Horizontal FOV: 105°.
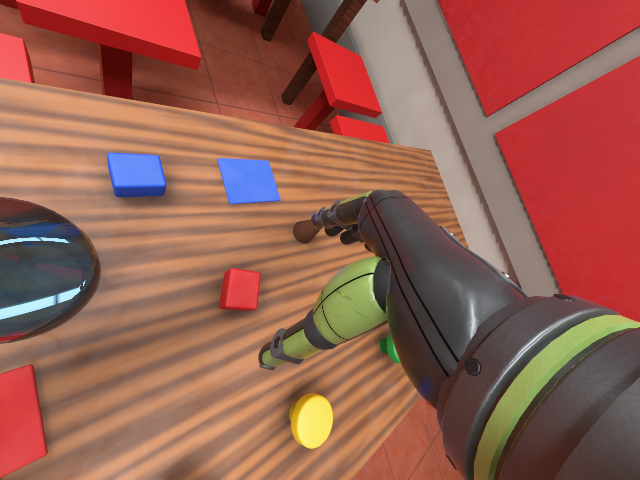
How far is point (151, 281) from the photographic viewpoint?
282mm

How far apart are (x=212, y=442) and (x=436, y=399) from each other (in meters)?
0.314

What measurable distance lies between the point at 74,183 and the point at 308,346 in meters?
0.318

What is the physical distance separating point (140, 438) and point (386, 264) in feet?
1.018

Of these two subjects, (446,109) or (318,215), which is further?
(446,109)

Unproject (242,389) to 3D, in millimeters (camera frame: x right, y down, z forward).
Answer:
(-97, 188, 307)

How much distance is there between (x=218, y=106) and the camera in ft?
4.300

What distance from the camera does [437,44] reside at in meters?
1.404

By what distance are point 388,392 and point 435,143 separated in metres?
1.532

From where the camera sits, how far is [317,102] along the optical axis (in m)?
1.394

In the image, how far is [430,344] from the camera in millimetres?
69

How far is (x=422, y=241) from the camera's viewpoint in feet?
0.303

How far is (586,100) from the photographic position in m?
1.017

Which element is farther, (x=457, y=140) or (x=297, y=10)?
(x=297, y=10)

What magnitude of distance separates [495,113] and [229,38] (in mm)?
1589

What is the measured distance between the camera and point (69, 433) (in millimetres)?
215

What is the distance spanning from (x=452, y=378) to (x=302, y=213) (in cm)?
39.7

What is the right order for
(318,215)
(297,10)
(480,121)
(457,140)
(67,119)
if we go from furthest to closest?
(297,10)
(457,140)
(480,121)
(67,119)
(318,215)

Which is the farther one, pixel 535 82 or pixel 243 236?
pixel 535 82

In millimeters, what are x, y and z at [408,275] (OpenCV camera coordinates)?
(30, 12, 84)

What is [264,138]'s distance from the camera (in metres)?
0.442

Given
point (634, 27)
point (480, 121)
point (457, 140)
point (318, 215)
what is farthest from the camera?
point (457, 140)

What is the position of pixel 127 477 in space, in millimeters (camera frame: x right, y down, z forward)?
(-180, 222, 229)
